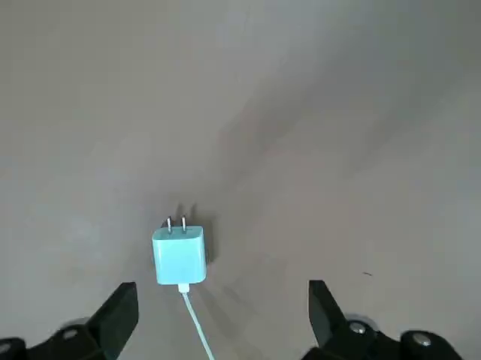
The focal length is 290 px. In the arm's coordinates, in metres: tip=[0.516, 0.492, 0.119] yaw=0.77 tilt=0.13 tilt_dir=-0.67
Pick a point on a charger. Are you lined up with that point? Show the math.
Charger: at (179, 247)
Where the gripper would land: (230, 210)
Error right in the image ≈ -0.042 m
Error up in the image ≈ -0.022 m
Image right, in the arm's axes = (cos(yaw), sin(yaw)) = (cos(0.77), sin(0.77)) = (0.718, 0.696)
Image up, in the arm's axes = (-sin(yaw), cos(yaw)) = (-0.696, 0.718)
Move = error right × image right + error up × image up = -0.042 × (0.718, 0.696) + (-0.022) × (-0.696, 0.718) = (-0.015, -0.045) m
New position = tip + move = (0.516, 0.492) + (-0.015, -0.045) = (0.501, 0.447) m
Length of the move = √((-0.015)² + (-0.045)²) = 0.047 m
Lined up (within 0.02 m)? 0.047 ≥ 0.02, so no
